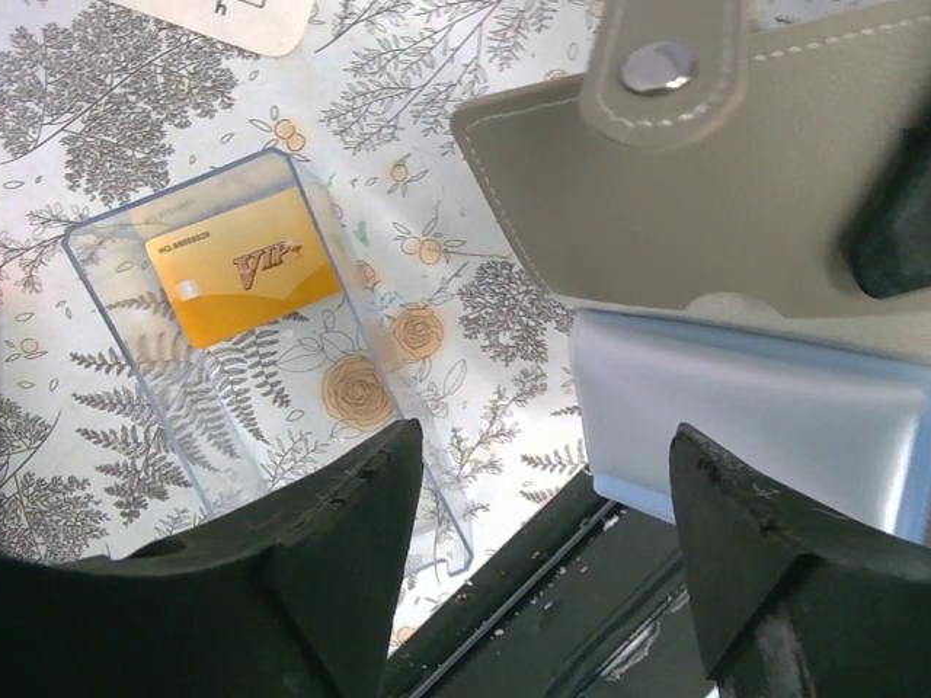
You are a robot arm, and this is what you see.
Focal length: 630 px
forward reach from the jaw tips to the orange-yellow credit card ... 14.6 cm
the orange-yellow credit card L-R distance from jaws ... left: 14.7 cm
